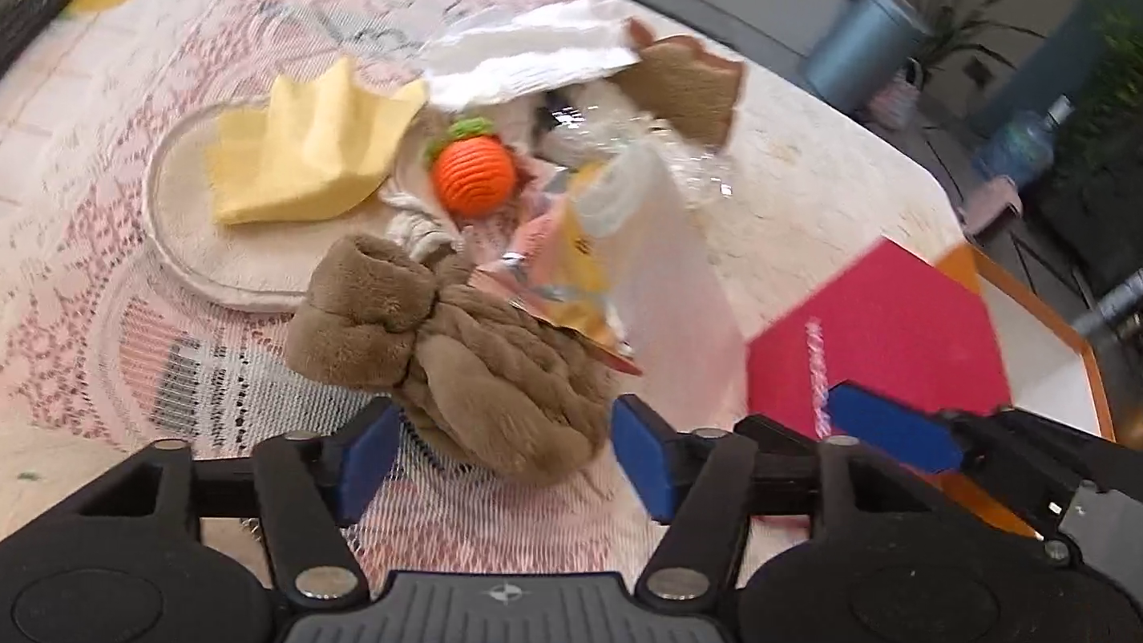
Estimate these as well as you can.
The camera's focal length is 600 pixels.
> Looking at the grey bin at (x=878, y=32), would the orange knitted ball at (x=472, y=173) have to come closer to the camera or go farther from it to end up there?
farther
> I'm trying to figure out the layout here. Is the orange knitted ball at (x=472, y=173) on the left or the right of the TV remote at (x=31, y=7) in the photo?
right
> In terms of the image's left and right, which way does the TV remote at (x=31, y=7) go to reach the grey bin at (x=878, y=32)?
right
